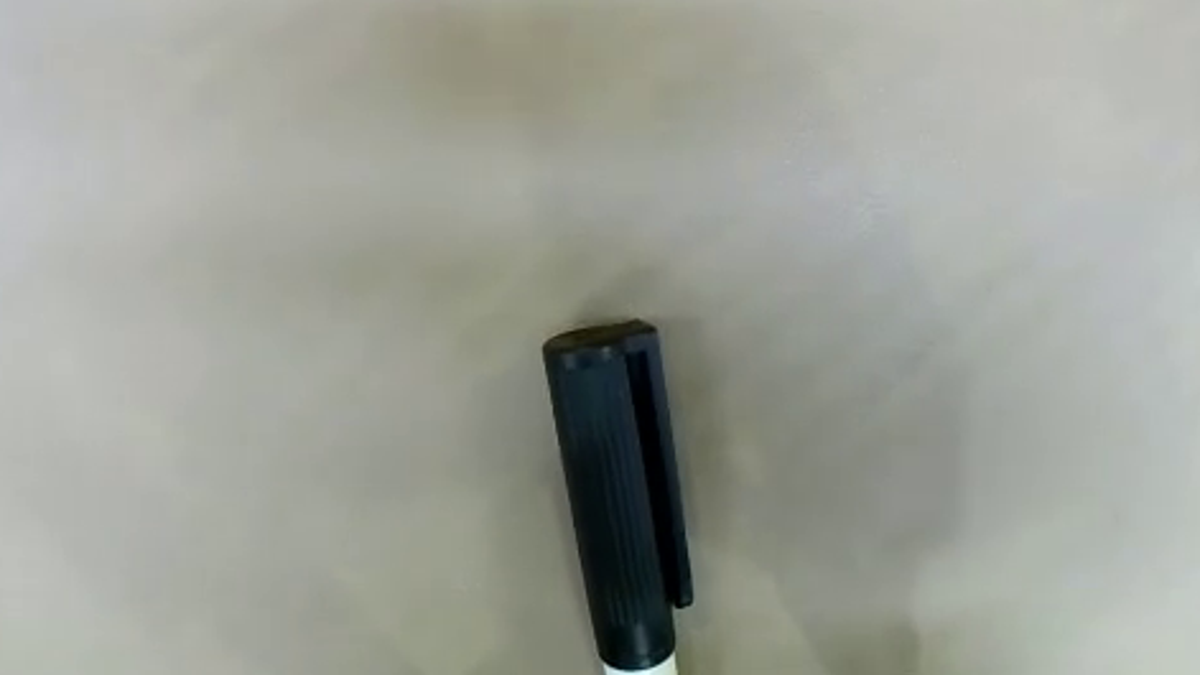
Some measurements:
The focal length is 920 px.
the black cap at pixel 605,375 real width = 1.5 cm.
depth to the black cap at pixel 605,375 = 12.3 cm.
